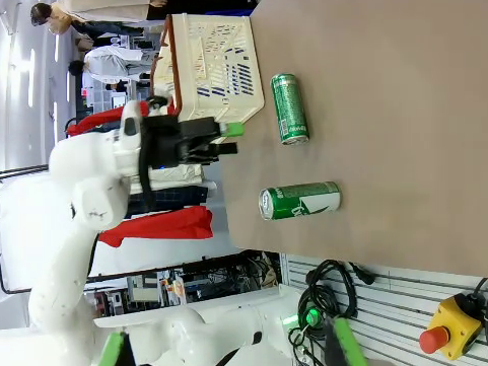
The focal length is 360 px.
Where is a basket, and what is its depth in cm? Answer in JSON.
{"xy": [207, 62], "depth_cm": 77.6}
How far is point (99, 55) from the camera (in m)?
4.124
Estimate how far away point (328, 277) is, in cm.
92.8
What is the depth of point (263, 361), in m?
2.178
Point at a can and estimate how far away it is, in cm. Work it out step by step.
Pixel: (305, 199)
Endpoints: (259, 205), (340, 195)
Size in pixels = sqrt((340 - 259)**2 + (205 - 195)**2) = 82 px
True size ~ 14.0 cm
Distance from the camera = focal length * true size / size in pixels = 360 * 14.0 / 82 = 61.5 cm
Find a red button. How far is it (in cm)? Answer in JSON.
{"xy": [434, 338], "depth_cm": 47.5}
